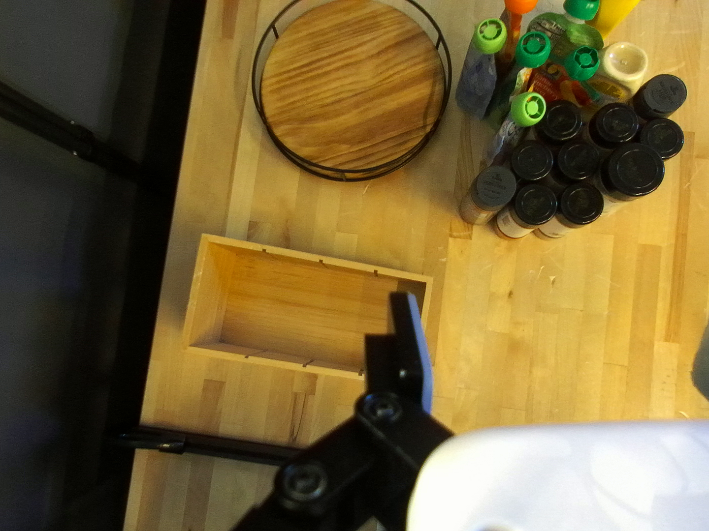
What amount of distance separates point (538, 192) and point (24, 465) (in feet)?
2.282

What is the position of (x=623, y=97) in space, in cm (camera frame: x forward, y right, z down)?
(53.7, 27.5, -17.2)

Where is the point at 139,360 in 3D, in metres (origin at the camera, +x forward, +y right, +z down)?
(0.896, -0.376, 0.167)

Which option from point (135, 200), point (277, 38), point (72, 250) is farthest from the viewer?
point (135, 200)

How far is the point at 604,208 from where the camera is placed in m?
0.568

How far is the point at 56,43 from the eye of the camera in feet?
2.175

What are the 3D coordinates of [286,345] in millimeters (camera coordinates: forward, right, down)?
(632, -83, 98)

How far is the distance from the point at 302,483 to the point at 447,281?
559 mm

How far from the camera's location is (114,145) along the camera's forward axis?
802 mm

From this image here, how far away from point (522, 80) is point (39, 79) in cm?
57.5

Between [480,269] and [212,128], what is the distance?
389mm

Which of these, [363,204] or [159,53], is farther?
[159,53]

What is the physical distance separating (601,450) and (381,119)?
0.599 m

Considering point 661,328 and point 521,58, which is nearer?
point 521,58

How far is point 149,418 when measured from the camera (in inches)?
25.13

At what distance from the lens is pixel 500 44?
0.512m

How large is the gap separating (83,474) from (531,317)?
0.678m

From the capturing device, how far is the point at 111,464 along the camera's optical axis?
0.826m

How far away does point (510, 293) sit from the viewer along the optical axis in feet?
2.073

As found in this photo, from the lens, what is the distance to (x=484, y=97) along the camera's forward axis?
0.602 m

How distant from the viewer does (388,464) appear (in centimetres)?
9.9

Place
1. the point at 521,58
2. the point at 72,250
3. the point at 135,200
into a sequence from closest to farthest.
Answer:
the point at 521,58
the point at 72,250
the point at 135,200

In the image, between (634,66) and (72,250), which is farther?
(72,250)
